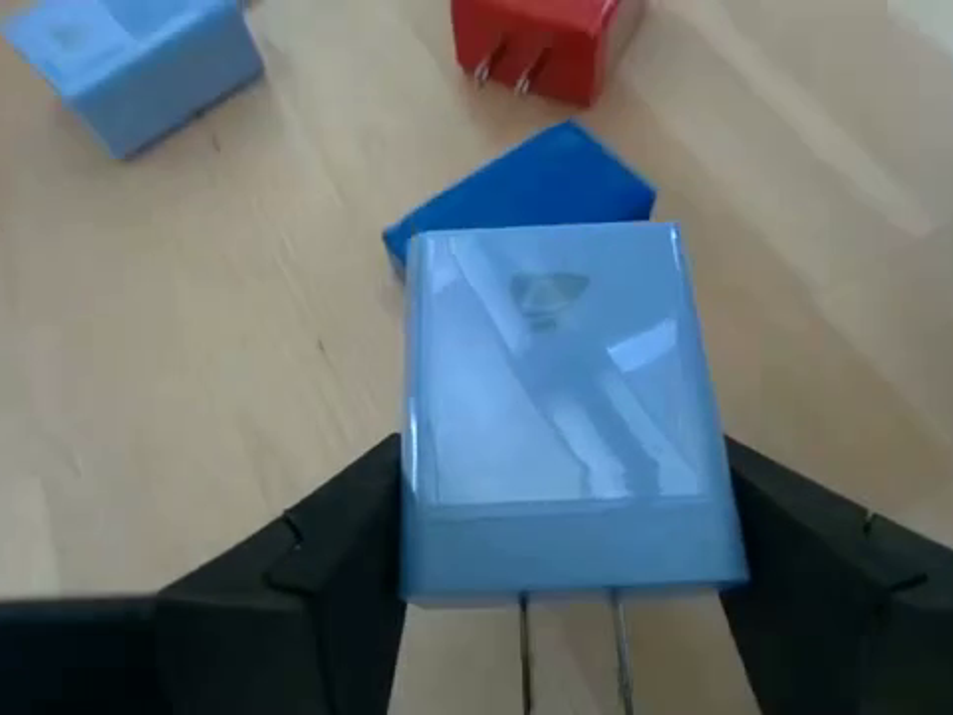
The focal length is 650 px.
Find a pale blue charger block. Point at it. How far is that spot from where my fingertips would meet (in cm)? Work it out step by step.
Where the fingertips would meet: at (566, 463), depth ≈ 10.9 cm
Pale blue charger block: at (556, 406), depth ≈ 8.7 cm
Forward = object depth − fingertip depth = 8.7 − 10.9 = -2.2 cm
Right of the fingertips ≈ -0.3 cm
Down from the fingertips ≈ -1.1 cm
Straight-line distance = √(forward² + right² + down²) = √((-2.2)² + (-0.3)² + (-1.1)²) = 2.5 cm
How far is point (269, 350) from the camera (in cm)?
16.4
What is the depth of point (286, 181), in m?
0.189
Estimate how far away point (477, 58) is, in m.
0.198
